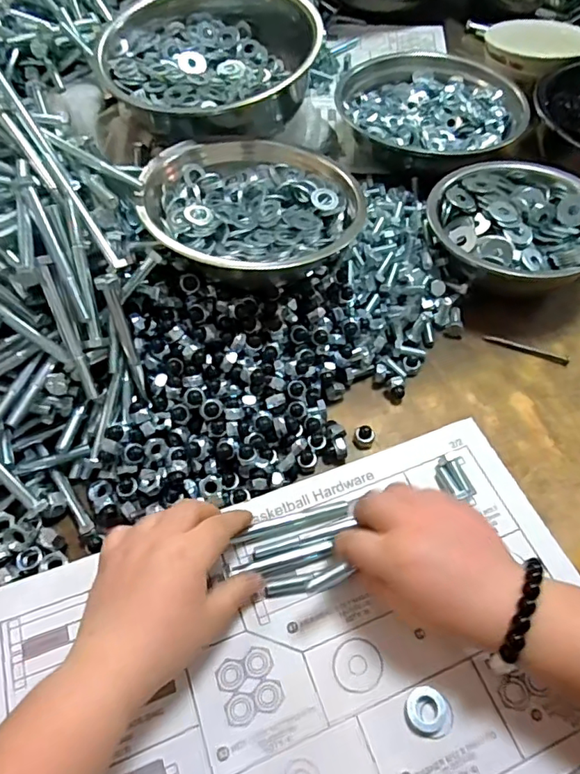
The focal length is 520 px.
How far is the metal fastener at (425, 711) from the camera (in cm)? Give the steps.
Edge pixels: (427, 685), (427, 737)
Actual size ~ 3.1 cm
Apparent size = 737 - 685 = 52 px
Depth = focal length * actual size / apparent size = 520 * 3.1 / 52 = 31.0 cm
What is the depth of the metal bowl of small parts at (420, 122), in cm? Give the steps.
Edge pixels: (339, 115), (532, 115)
Actual size ~ 23.6 cm
Apparent size = 532 - 339 = 193 px
Depth = focal length * actual size / apparent size = 520 * 23.6 / 193 = 63.6 cm
